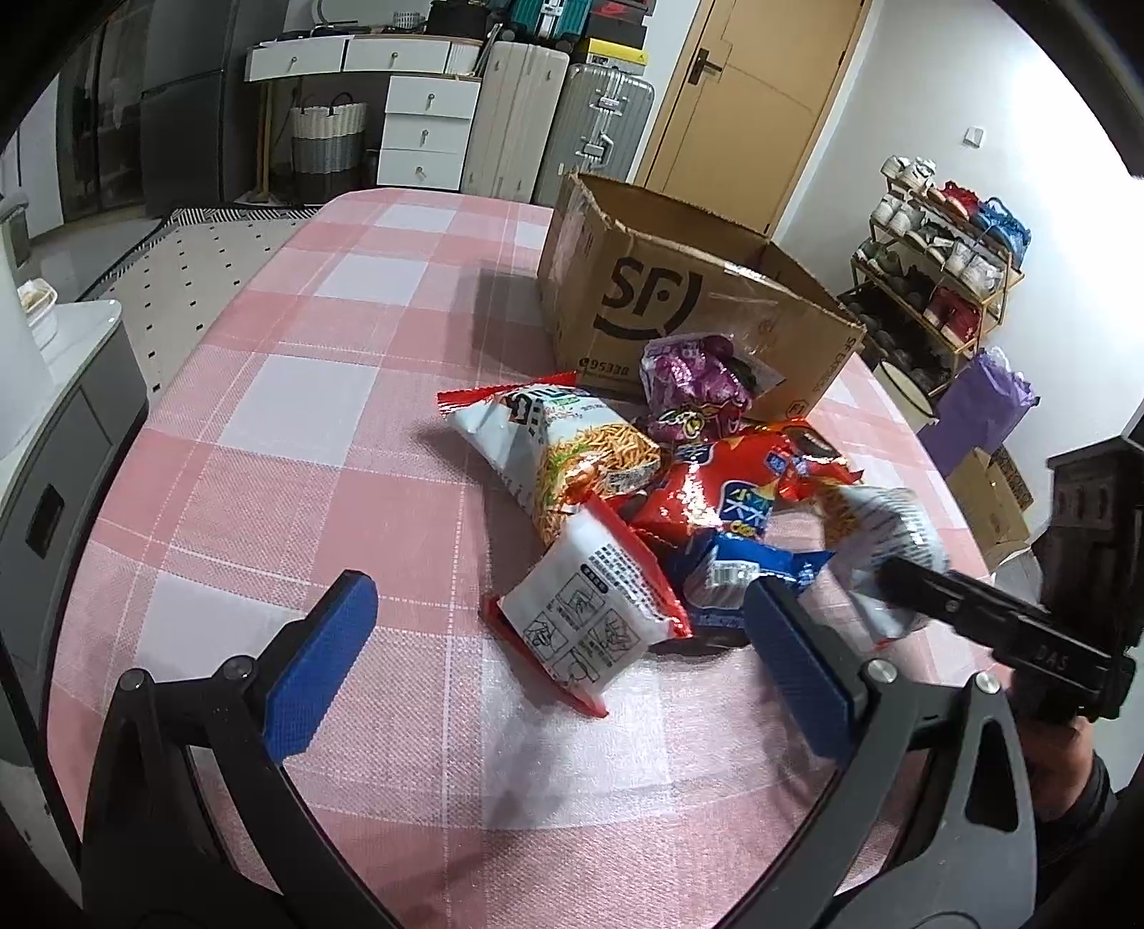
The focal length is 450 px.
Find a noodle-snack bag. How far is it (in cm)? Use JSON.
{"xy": [554, 440], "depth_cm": 21.9}
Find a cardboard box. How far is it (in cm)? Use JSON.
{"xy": [637, 266], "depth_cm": 25.3}
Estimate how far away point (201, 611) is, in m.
0.146
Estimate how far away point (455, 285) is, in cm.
38.8
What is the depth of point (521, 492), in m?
0.234
